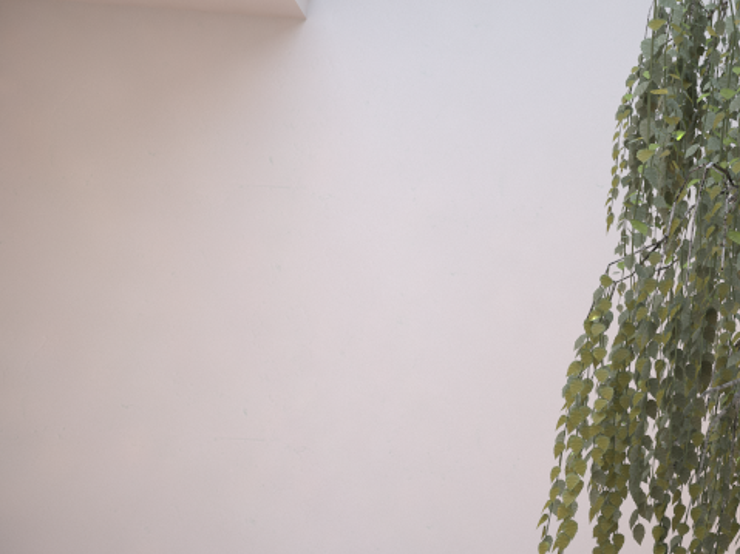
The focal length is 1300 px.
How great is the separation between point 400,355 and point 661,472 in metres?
2.77

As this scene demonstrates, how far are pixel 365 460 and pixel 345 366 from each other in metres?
0.33

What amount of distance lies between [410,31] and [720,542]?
330 centimetres

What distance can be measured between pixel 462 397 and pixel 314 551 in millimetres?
722

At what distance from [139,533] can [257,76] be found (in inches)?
63.8

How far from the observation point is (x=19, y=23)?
16.5 ft

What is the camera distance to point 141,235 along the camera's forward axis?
480cm

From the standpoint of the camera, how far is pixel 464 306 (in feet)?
14.9

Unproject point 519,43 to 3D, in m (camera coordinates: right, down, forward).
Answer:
(0.51, -0.81, 4.68)

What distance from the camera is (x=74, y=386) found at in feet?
15.6

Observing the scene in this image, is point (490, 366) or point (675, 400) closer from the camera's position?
point (675, 400)

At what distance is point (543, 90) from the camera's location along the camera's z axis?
4641mm

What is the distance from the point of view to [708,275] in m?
1.56

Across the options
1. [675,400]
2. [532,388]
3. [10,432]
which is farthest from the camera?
[10,432]

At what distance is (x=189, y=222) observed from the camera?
15.7ft

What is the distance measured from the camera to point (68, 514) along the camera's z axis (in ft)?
15.3

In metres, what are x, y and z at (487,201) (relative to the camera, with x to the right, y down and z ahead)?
(0.40, -0.26, 4.60)

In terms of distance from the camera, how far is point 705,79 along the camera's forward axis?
7.65 feet

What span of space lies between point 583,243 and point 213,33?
1.49 m

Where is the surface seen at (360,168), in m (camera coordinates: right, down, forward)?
(-0.03, -0.37, 4.70)

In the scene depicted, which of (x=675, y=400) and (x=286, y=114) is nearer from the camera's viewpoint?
(x=675, y=400)

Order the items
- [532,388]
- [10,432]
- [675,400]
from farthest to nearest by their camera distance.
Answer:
[10,432], [532,388], [675,400]
